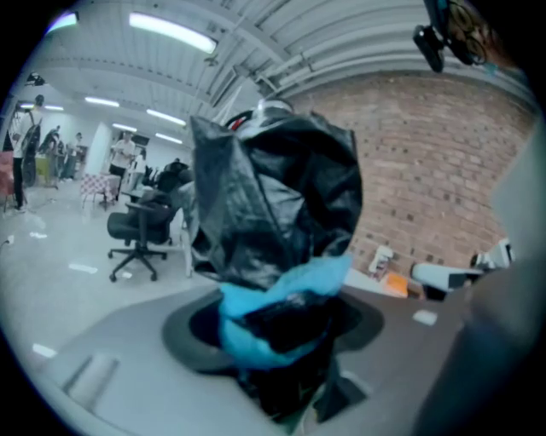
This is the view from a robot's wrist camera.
What's the camera depth reading for the point at (166, 168)?
113.0 cm

I want to know how far the point at (159, 243) is from the camera.
89.6 cm

Say how much deeper the point at (167, 238) sits than the point at (380, 173).
35.8 cm

Which object has the greater depth, the point at (179, 169) or the point at (366, 234)?
the point at (179, 169)

How far would I have to move to get from the point at (201, 106) to the point at (167, 238) in a straight line?
311.3 cm

Less than 400 cm between the lens and the point at (201, 106)? Return a boolean.
true

For the log: distance between the point at (159, 243) and the point at (366, 234)?
158.1 cm

